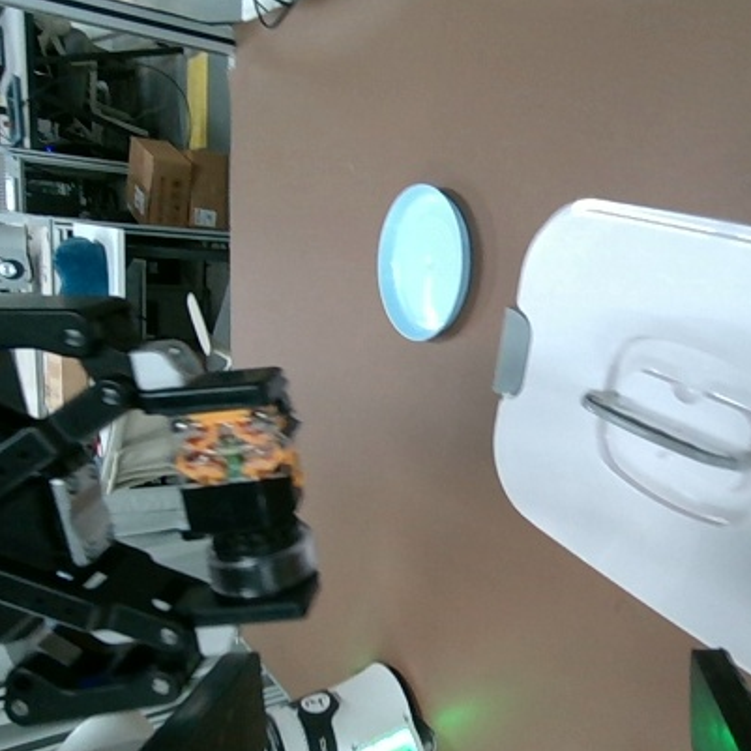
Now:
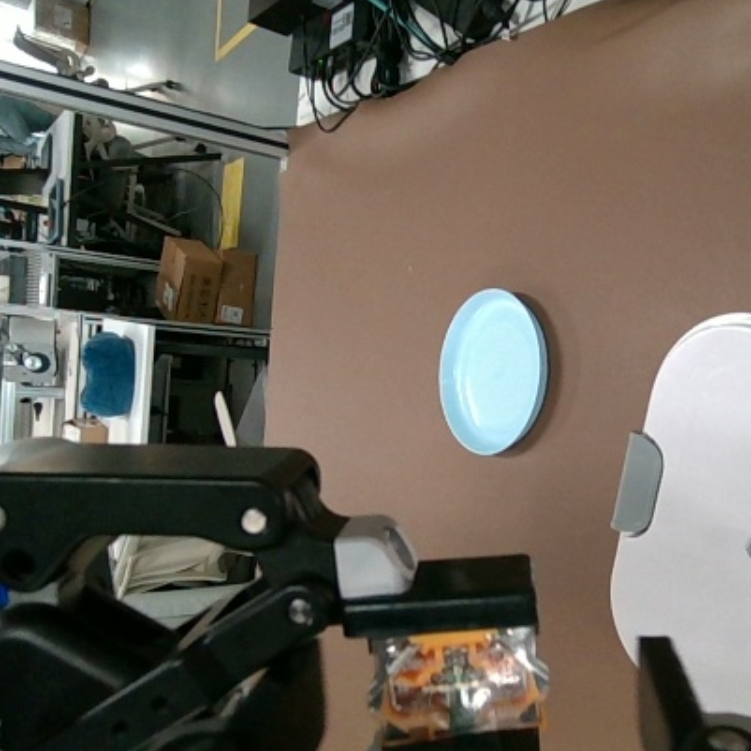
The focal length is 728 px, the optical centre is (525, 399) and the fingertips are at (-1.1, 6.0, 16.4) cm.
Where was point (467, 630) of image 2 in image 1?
[226, 410]
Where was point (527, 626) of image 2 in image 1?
[264, 406]
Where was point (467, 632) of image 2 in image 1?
[226, 411]
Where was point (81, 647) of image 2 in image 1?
out of view
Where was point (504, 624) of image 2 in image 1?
[250, 406]
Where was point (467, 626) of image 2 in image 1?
[223, 406]
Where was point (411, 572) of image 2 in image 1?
[191, 375]
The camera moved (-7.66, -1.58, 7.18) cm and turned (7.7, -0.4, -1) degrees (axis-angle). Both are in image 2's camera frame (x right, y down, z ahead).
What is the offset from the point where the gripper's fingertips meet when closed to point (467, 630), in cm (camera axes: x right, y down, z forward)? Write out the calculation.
Same point in image 1: (226, 410)
Lens distortion: small
Corrected for the turn = (226, 410) rotated by (-7.7, 0.4, 1) degrees = (228, 503)
Parallax in x = 228 - 467 = -239 px
Pixels from centre = 228 - 525 = -297 px
Depth = (focal length × move right - pixels from centre × move ahead) / parallax = (728 × (-7.66) - (-297) × 7.18) / (-239) = (-5576.48 - (-2132.46)) / (-239) = -3444.02 / (-239) = 14.4 cm
Right of the camera = (x - centre x) × depth / focal length = (467 - 525) × 14.4 / 728 = -1.1 cm
Down from the camera = (y - centre y) × depth / focal length = (630 - 399) × 14.4 / 728 = 4.6 cm
Offset = (right, down, depth) - fingertips = (-1.1, 4.6, 14.4) - (-1.1, 6.0, 16.4) = (0.0, -1.4, -2.0) cm
Would the fingertips close on that exact spot? maybe
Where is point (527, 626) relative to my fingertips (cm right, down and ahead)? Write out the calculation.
Same point in image 1: (264, 406)
Lens distortion: small
Corrected for the turn = (264, 406) rotated by (-7.7, 0.4, 1) degrees = (266, 500)
Parallax in x = 266 - 527 = -261 px
Pixels from centre = 266 - 525 = -259 px
Depth = (focal length × move right - pixels from centre × move ahead) / parallax = (728 × (-7.66) - (-259) × 7.18) / (-261) = (-5576.48 - (-1859.62)) / (-261) = -3716.86 / (-261) = 14.2 cm
Right of the camera = (x - centre x) × depth / focal length = (527 - 525) × 14.2 / 728 = 0.0 cm
Down from the camera = (y - centre y) × depth / focal length = (626 - 399) × 14.2 / 728 = 4.4 cm
Offset = (right, down, depth) - fingertips = (0.0, 4.4, 14.2) - (-1.1, 6.0, 16.4) = (1.1, -1.6, -2.2) cm
Would the fingertips close on that exact spot? maybe
